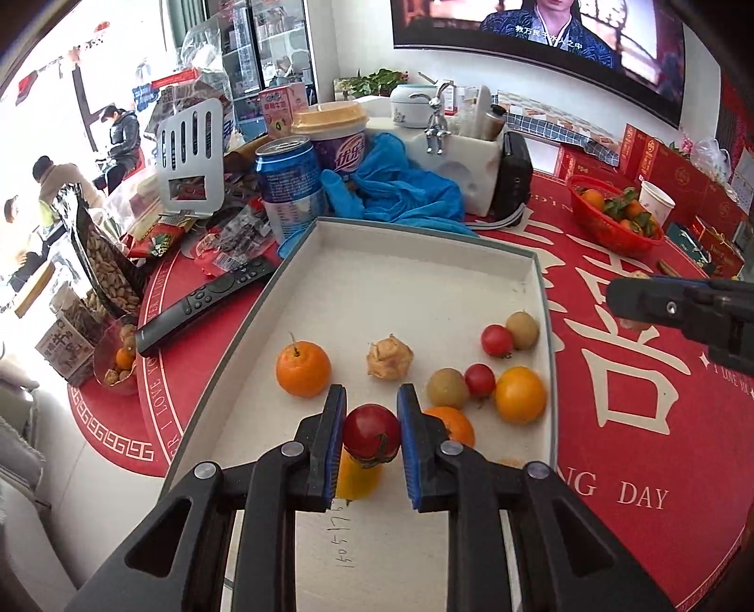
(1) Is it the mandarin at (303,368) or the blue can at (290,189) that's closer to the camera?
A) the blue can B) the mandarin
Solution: B
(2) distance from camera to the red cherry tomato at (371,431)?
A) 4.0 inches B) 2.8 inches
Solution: A
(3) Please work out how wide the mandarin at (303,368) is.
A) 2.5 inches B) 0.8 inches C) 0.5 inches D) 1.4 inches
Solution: D
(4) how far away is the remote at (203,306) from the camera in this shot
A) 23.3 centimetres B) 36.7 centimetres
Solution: A
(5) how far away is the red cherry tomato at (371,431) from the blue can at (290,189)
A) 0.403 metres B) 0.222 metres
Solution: B
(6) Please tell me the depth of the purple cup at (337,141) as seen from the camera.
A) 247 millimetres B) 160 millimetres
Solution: A
